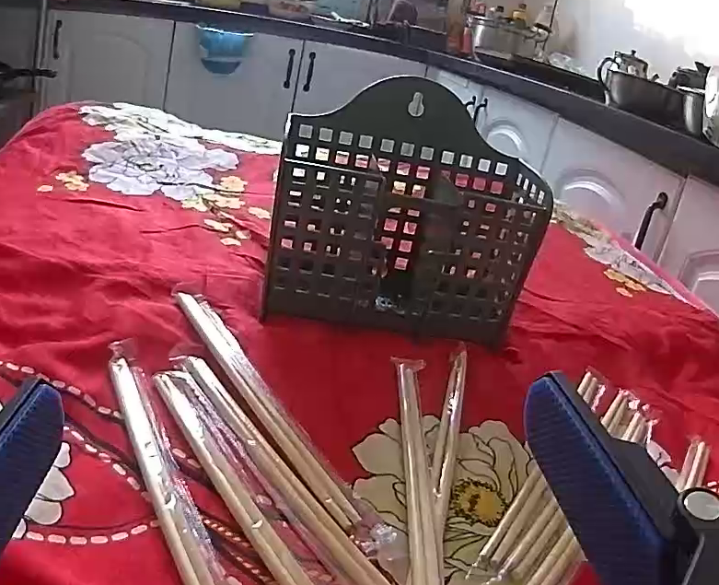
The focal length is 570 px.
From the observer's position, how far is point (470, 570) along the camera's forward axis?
0.218 meters

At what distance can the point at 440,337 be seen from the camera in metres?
0.391

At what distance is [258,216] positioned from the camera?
502 millimetres

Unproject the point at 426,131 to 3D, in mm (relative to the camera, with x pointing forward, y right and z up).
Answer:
(392, 49, 113)

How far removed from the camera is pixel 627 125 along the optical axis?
31.79 inches

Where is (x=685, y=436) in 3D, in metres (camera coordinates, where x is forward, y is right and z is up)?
(0.333, 0.224, -0.102)

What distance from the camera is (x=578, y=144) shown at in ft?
3.194

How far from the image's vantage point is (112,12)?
1.469 m

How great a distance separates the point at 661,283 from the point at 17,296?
641mm

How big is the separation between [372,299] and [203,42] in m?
1.425

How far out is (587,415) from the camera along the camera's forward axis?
0.101m

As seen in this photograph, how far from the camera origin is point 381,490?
0.250m

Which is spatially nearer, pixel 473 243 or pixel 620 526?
pixel 620 526

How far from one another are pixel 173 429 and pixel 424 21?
217.1 cm

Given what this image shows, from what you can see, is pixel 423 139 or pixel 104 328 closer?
pixel 104 328

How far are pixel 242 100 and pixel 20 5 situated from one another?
79.6cm

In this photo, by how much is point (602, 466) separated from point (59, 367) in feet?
0.852

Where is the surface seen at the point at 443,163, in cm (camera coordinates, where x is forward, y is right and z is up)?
(40.2, 6.2, 9.2)

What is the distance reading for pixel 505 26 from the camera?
1.619 meters

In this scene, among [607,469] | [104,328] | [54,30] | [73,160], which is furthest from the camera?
[54,30]

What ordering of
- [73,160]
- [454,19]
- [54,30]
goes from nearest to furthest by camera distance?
[73,160]
[54,30]
[454,19]

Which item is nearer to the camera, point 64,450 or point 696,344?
point 64,450

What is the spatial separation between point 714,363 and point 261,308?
0.388 meters
